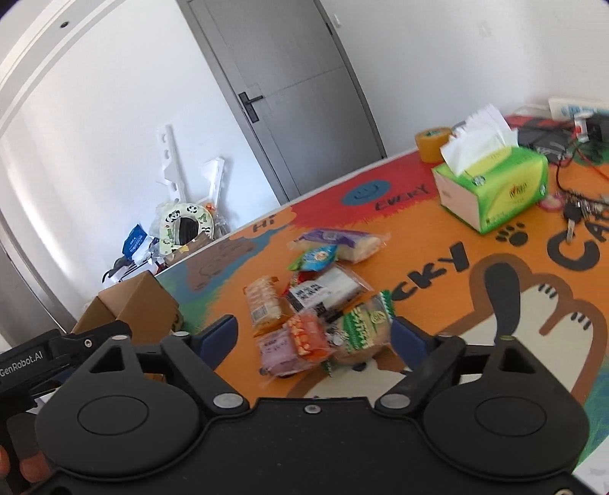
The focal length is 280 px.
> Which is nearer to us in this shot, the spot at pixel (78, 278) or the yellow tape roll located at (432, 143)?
Pretty sure it's the yellow tape roll located at (432, 143).
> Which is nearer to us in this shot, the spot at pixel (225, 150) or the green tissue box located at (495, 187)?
Pretty sure it's the green tissue box located at (495, 187).
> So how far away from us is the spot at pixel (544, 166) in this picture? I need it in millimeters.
It's roughly 250 millimeters from the lens.
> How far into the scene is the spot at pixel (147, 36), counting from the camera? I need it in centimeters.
130.4 centimeters or so.
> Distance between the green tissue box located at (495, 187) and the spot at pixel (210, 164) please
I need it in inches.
Around 73.2 inches, point to point.
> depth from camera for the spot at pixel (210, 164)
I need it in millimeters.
It's about 1797 millimeters away.
